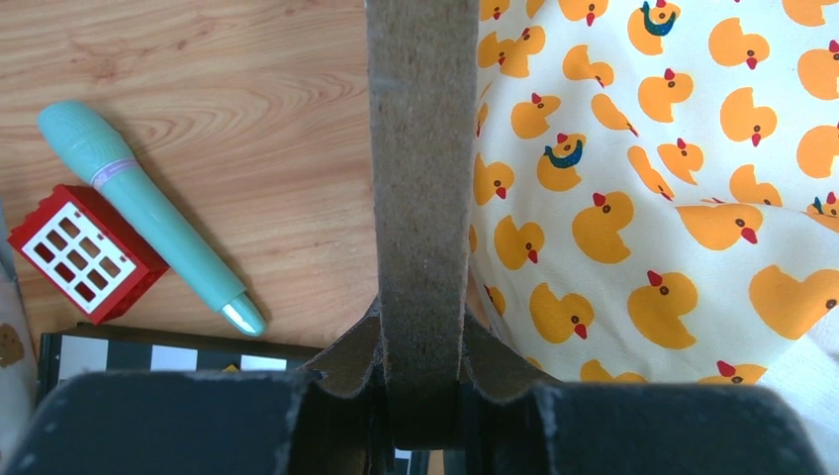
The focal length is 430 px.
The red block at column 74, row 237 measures 7.3 centimeters across.
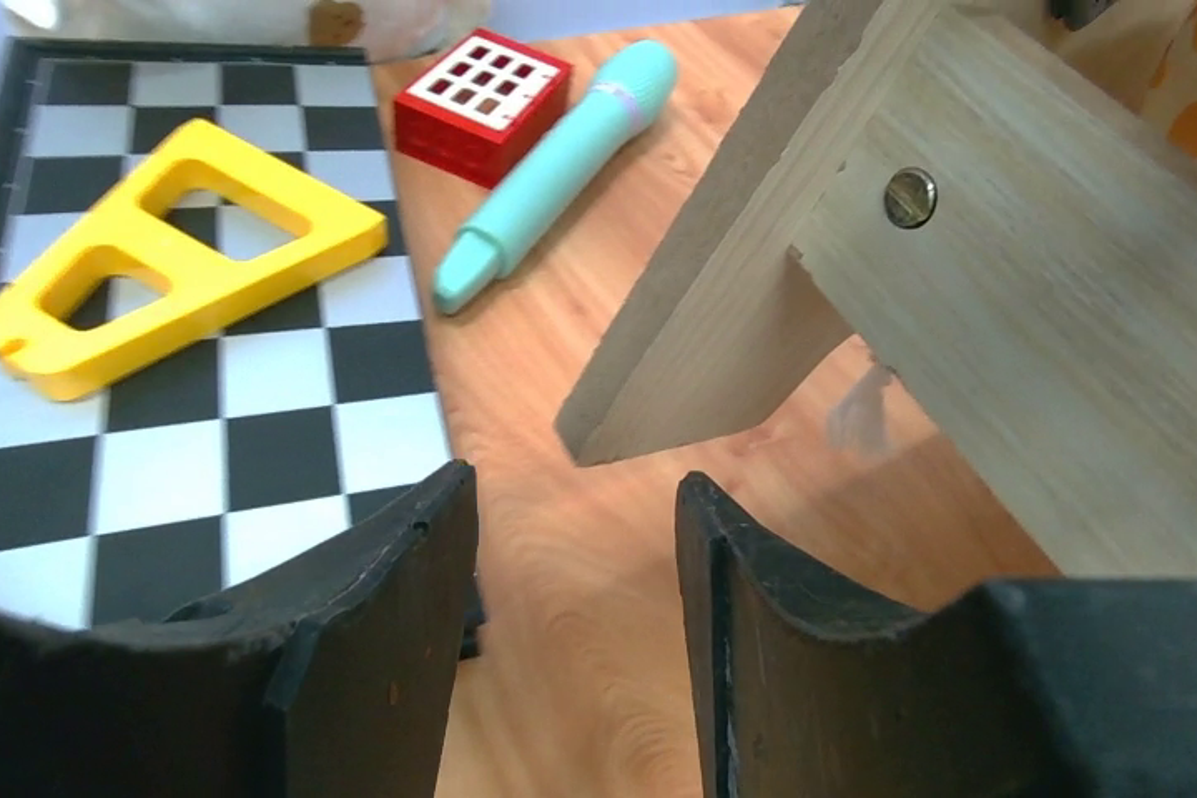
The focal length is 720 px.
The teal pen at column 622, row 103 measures 3.1 centimeters across.
